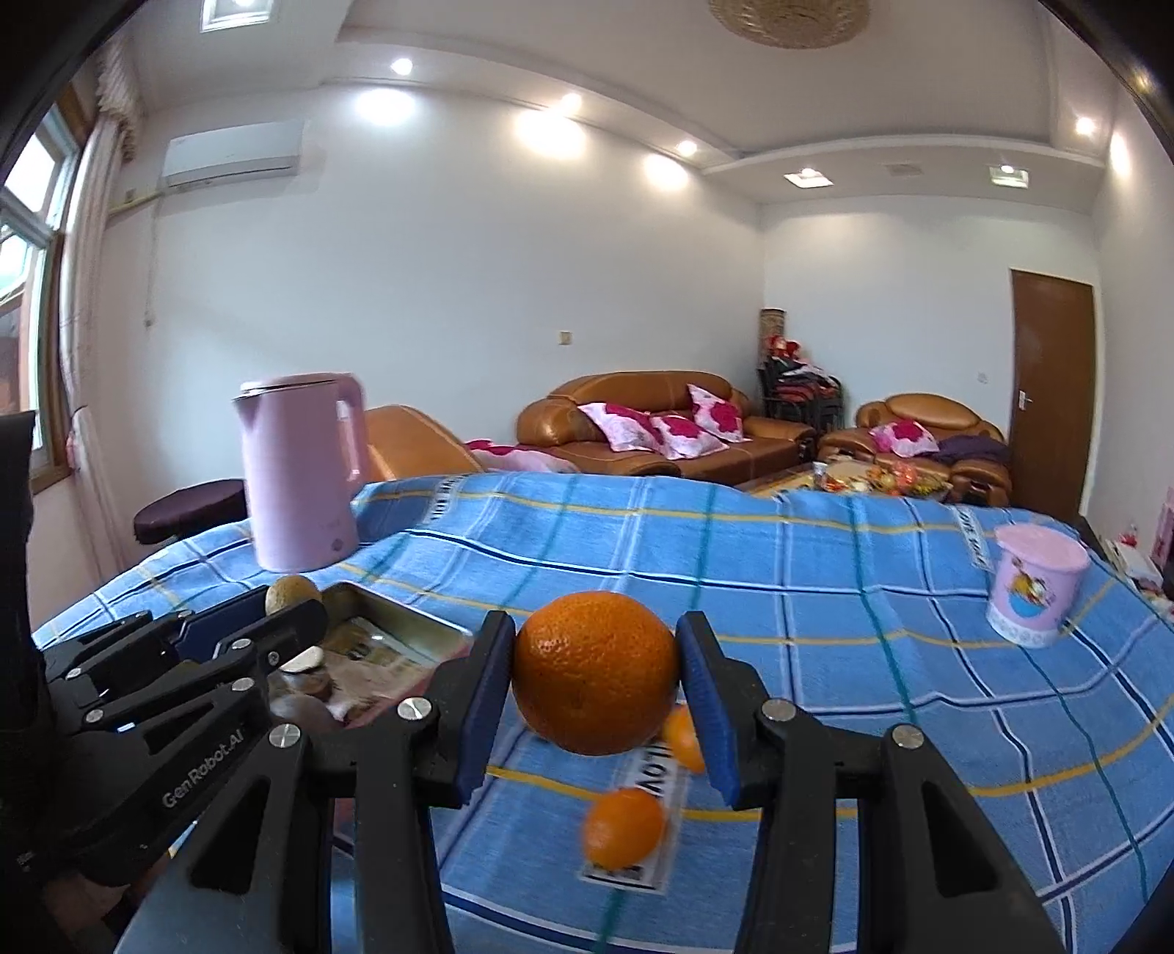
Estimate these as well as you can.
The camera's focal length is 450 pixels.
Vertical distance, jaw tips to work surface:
124 mm.
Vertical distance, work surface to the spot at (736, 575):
0 mm.
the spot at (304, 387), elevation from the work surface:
197 mm.
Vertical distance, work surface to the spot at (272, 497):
86 mm.
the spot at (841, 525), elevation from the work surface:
38 mm.
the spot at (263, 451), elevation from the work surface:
138 mm.
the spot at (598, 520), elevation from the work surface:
29 mm.
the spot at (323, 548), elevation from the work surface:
18 mm.
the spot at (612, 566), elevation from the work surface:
0 mm.
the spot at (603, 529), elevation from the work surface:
23 mm.
